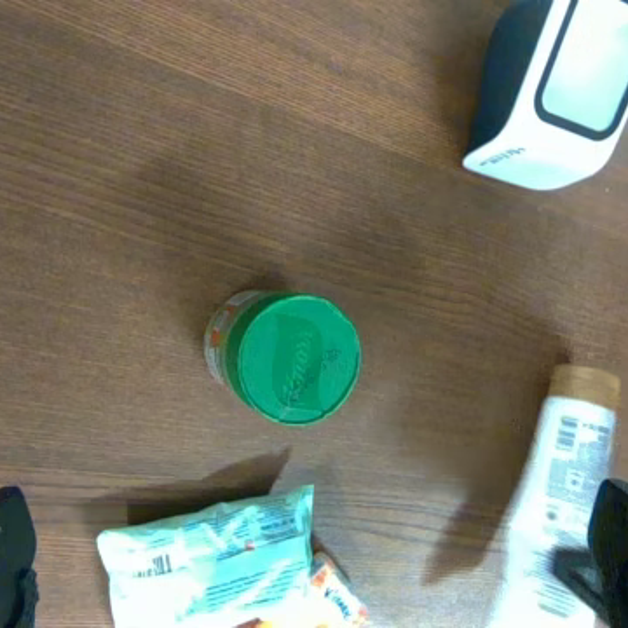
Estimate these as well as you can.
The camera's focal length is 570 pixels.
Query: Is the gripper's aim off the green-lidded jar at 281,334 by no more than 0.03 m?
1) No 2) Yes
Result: 1
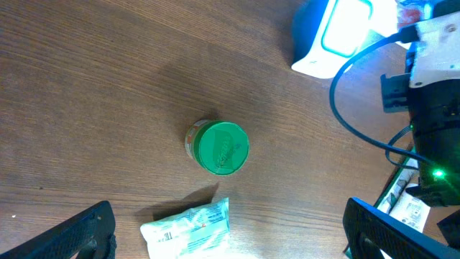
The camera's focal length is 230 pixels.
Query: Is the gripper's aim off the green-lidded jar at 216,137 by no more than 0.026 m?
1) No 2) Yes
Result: 1
